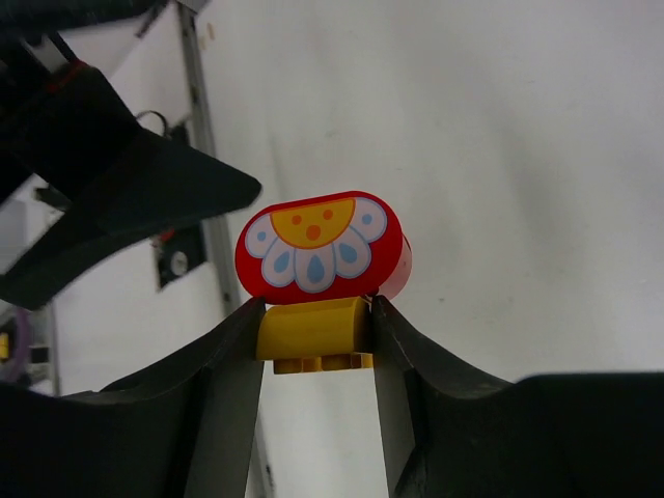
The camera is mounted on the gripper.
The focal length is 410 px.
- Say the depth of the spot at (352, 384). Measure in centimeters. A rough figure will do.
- 34 cm
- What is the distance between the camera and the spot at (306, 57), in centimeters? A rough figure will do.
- 41 cm
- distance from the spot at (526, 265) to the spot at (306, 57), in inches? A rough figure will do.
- 12 in
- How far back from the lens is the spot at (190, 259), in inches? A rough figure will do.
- 20 in
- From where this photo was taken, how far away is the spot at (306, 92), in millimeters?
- 409 mm
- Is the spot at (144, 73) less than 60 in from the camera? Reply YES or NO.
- YES
